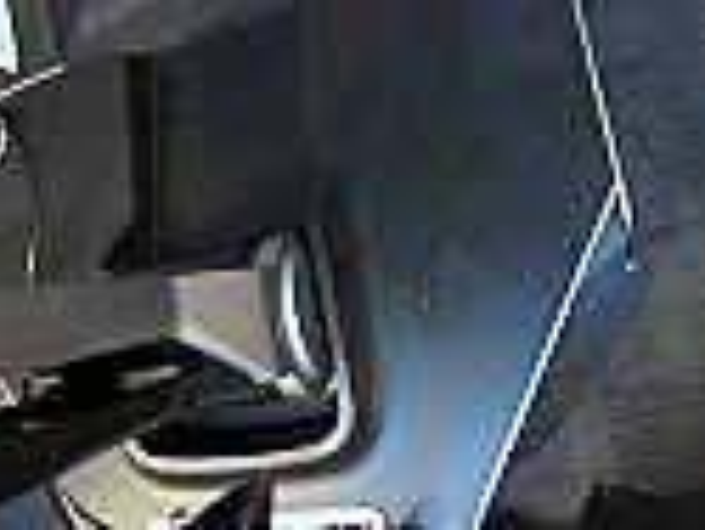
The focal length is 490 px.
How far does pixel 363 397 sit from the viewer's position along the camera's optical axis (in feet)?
1.321

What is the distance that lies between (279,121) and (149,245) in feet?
0.591

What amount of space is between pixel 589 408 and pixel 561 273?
0.352 m

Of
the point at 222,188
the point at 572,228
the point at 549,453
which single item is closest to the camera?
the point at 572,228

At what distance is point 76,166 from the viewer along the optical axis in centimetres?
51.5

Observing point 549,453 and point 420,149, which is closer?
point 420,149

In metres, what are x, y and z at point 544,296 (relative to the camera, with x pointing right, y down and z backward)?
(0.146, 0.024, -0.377)

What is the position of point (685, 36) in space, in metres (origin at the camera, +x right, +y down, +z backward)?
(0.422, -0.290, -0.627)

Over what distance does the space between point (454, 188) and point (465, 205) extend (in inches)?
0.67

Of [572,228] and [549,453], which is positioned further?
[549,453]

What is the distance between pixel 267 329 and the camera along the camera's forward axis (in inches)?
12.75

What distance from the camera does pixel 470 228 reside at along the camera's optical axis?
0.397 m

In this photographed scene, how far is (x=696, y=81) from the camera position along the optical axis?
62.5 centimetres

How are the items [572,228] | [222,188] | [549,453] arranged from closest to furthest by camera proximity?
[572,228] < [222,188] < [549,453]

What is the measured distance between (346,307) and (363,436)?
107 mm

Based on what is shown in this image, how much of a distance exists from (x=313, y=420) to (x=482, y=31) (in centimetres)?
36.0

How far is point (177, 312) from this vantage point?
0.827 feet

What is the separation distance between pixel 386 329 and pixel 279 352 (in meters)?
0.109

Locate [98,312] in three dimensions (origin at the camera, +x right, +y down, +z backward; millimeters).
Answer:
(-107, 20, -205)

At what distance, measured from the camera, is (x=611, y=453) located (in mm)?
627

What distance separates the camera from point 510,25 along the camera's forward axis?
0.405 metres

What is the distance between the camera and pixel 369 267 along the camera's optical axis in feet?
1.363

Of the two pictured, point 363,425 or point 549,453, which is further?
point 549,453
